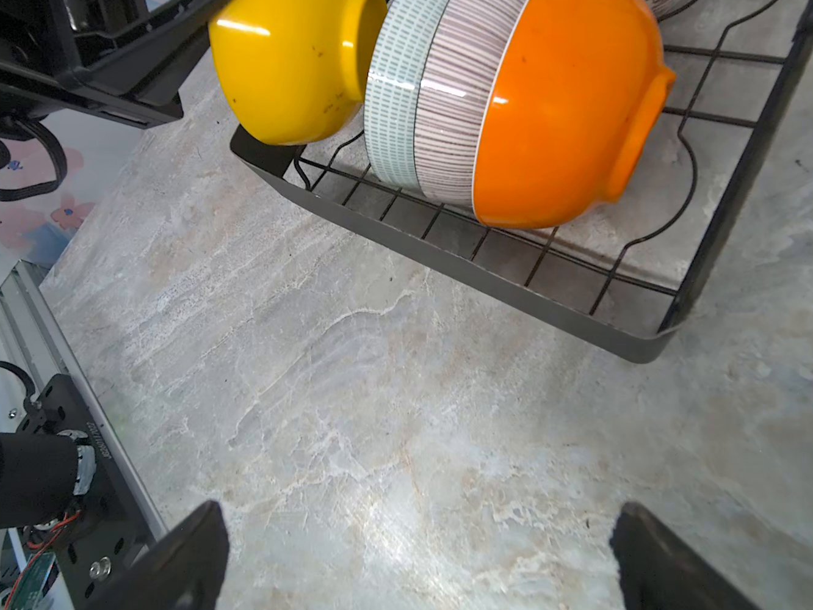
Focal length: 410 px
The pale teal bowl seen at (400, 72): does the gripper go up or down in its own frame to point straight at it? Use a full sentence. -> In gripper coordinates, the vertical direction toward the pale teal bowl seen at (400, 72) is up.
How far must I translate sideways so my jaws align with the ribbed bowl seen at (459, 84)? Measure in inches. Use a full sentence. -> The side-to-side move that centers the gripper on the ribbed bowl seen at (459, 84) is 0.5 inches right.
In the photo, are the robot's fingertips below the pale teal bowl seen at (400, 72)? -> Yes.
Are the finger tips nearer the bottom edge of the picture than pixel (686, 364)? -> Yes.
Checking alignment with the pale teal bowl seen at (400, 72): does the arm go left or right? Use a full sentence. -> From the hand's current position, the pale teal bowl seen at (400, 72) is to the left.
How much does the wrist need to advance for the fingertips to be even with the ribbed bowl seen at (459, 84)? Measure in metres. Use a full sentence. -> Along where the gripper points, the separation between its tips and the ribbed bowl seen at (459, 84) is 0.137 metres.
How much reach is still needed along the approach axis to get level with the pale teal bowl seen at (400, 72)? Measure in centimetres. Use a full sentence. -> The axial distance from the jaws to the pale teal bowl seen at (400, 72) is 15.0 centimetres.
